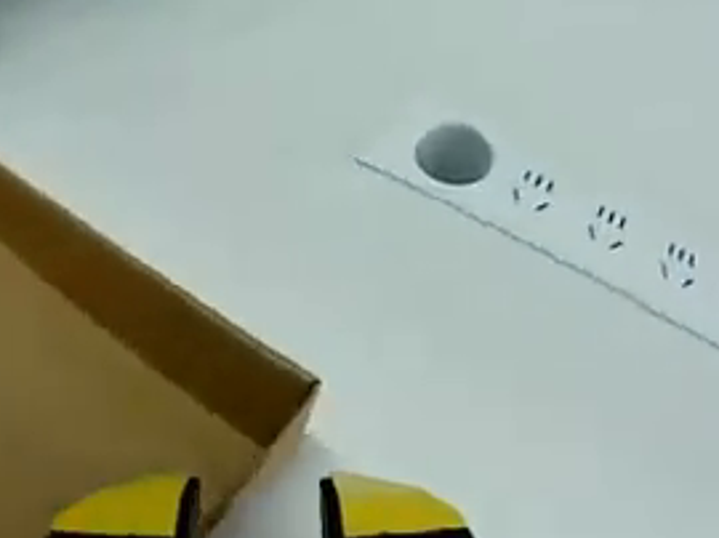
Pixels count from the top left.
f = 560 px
Tell me how far it is between the surface at x=1, y=257 and the surface at x=272, y=41. Use a full sentence. Answer: The real-world distance between the surface at x=1, y=257 and the surface at x=272, y=41 is approximately 8.5 inches.
Depth to the surface at x=272, y=41, please. Use a full sentence. Answer: The camera sees the surface at x=272, y=41 at a depth of 13.3 inches.
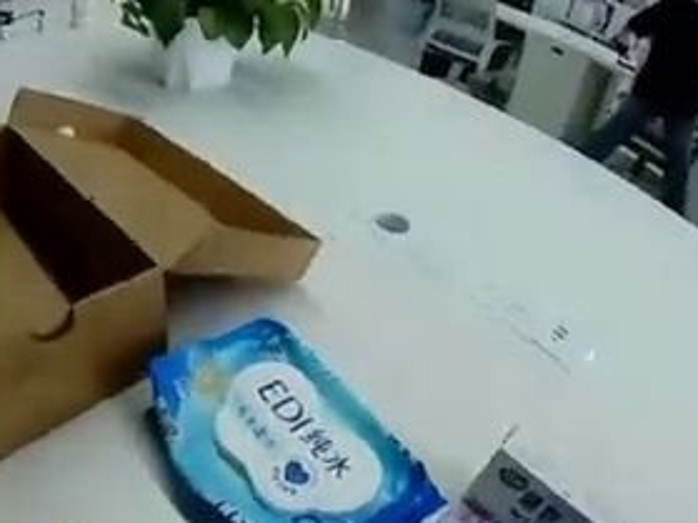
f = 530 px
Tell me how far it is between the surface at x=231, y=78 and the surface at x=479, y=128. Use a full sentence. Answer: The real-world distance between the surface at x=231, y=78 and the surface at x=479, y=128 is approximately 17.4 inches.
Depth to the surface at x=43, y=441, please. Use a full sentence. Answer: The camera sees the surface at x=43, y=441 at a depth of 11.0 inches.
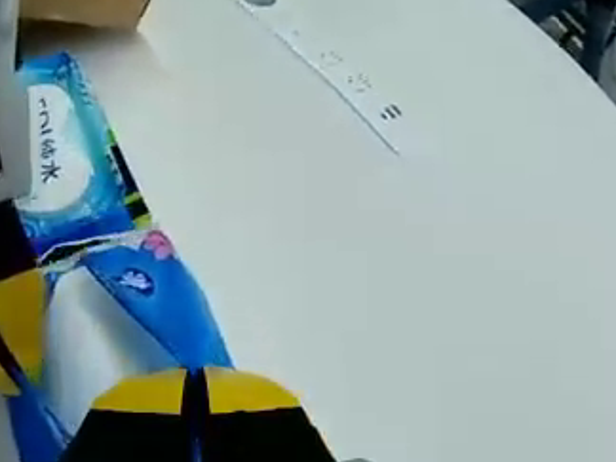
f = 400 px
Tell me how far it is between the surface at x=453, y=232 and the surface at x=116, y=19. Use a full sentence. Answer: The real-world distance between the surface at x=453, y=232 and the surface at x=116, y=19 is approximately 13.4 inches.
Depth to the surface at x=356, y=390, please. Use a full sentence. Answer: The camera sees the surface at x=356, y=390 at a depth of 9.0 inches.
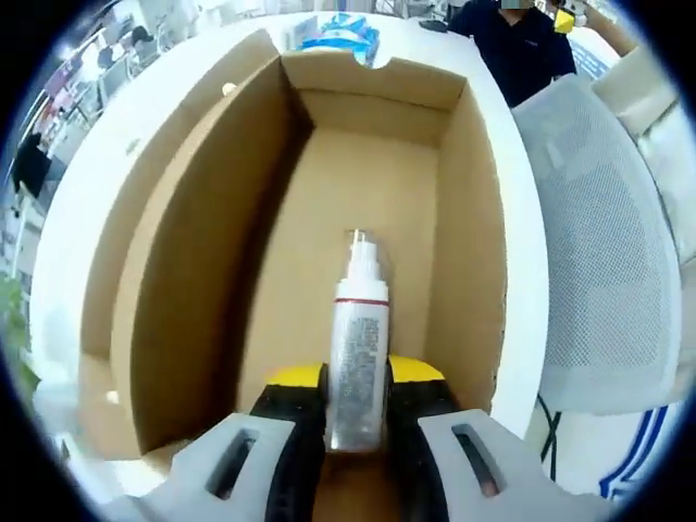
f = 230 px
Tell me how far it is between the surface at x=455, y=146 and the surface at x=539, y=172. Use a full sentence. Answer: The real-world distance between the surface at x=455, y=146 and the surface at x=539, y=172 is approximately 8.1 inches.
Depth to the surface at x=455, y=146, please. Use a full sentence. Answer: The camera sees the surface at x=455, y=146 at a depth of 6.0 inches.
